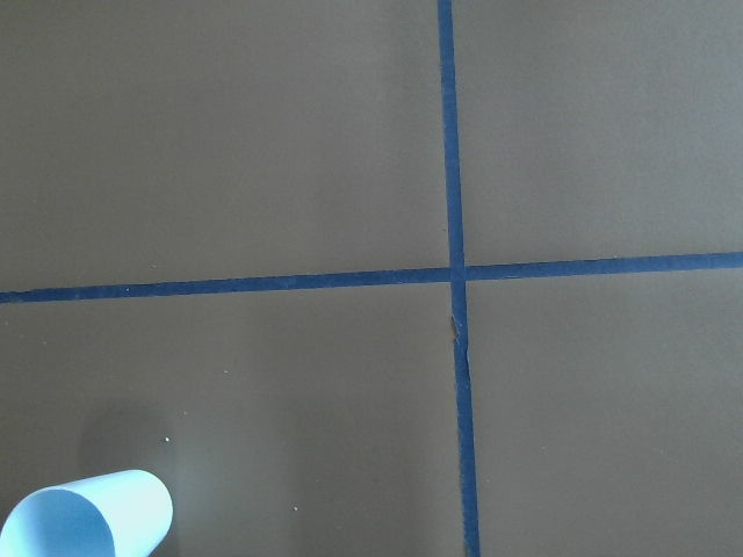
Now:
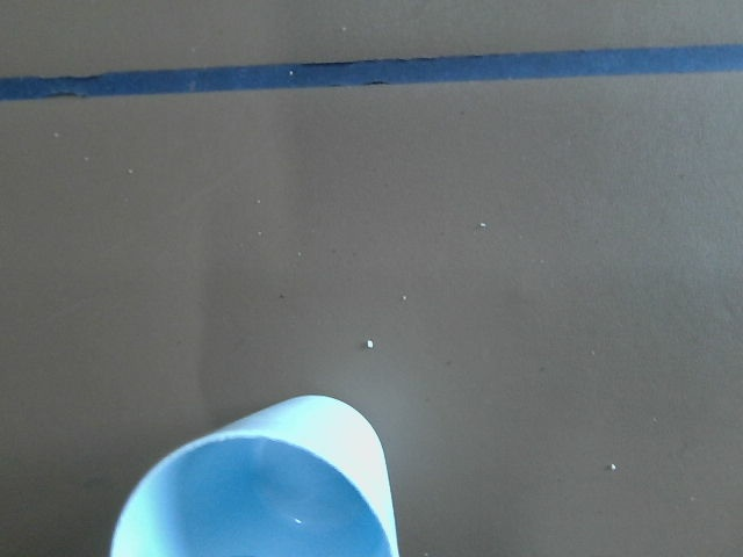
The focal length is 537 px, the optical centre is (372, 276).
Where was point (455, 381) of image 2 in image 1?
[212, 460]
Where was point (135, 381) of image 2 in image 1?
[42, 461]
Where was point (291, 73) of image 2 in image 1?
[127, 289]
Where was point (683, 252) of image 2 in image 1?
[329, 385]
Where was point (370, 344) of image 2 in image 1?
[167, 439]
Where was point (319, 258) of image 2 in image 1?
[141, 390]
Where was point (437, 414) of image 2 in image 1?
[202, 480]
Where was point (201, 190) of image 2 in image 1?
[80, 353]
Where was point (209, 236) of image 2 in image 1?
[83, 378]
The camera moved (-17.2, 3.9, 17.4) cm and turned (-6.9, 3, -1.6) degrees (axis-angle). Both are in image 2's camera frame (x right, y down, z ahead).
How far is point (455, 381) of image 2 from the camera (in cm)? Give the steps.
Same point in image 1: (212, 460)
Lens distortion: small
Corrected for the turn = (212, 460) rotated by (6.9, -3, 1.6) degrees = (183, 388)
Parallax in x = 183 − 455 = -272 px
Pixels from centre = 183 − 372 = -189 px
Depth = (focal length × move right − pixels from centre × move ahead) / parallax = (537 × (-17.2) − (-189) × 17.4) / (-272) = (-9236.4 − (-3288.6)) / (-272) = -5947.8 / (-272) = 21.9 cm
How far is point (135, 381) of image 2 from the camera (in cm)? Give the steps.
Same point in image 1: (42, 461)
Lens distortion: small
Corrected for the turn = (42, 461) rotated by (6.9, -3, 1.6) degrees = (9, 387)
Parallax in x = 9 − 135 = -126 px
Pixels from centre = 9 − 372 = -363 px
Depth = (focal length × move right − pixels from centre × move ahead) / parallax = (537 × (-17.2) − (-363) × 17.4) / (-126) = (-9236.4 − (-6316.2)) / (-126) = -2920.2 / (-126) = 23.2 cm
